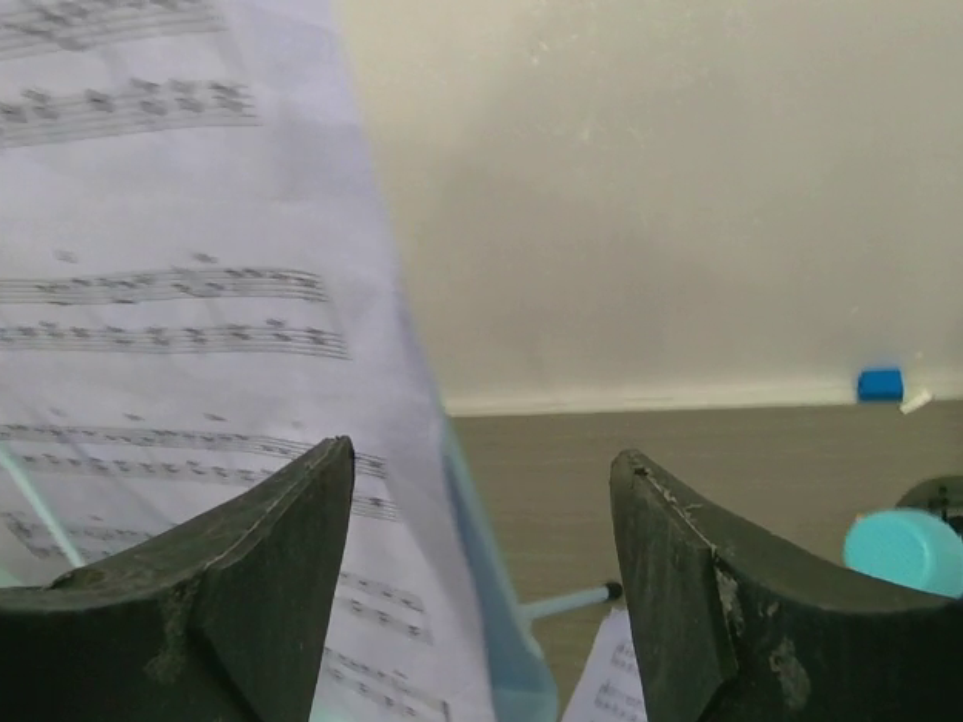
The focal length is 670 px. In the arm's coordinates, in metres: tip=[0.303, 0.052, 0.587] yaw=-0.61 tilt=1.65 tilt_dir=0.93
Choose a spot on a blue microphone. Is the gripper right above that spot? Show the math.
Blue microphone: pixel (916, 548)
Spot straight below the gripper: (478, 447)
Offset right in the image ≈ 0.126 m
Offset up in the image ≈ 0.047 m (measured parallel to the ground, though from here the point appears below the landing spot)
Image right, in the arm's axes = (cos(yaw), sin(yaw)) = (cos(-0.61), sin(-0.61)) = (0.820, -0.573)
Image up, in the arm's axes = (-sin(yaw), cos(yaw)) = (0.573, 0.820)
Move = offset right × image right + offset up × image up = 0.126 × (0.820, -0.573) + 0.047 × (0.573, 0.820) = (0.130, -0.034) m
New position = tip + move = (0.303, 0.052) + (0.130, -0.034) = (0.433, 0.018) m
Length of the move = √(0.130² + (-0.034)²) = 0.134 m
Lined up (within 0.02 m)? 0.134 ≥ 0.02, so no
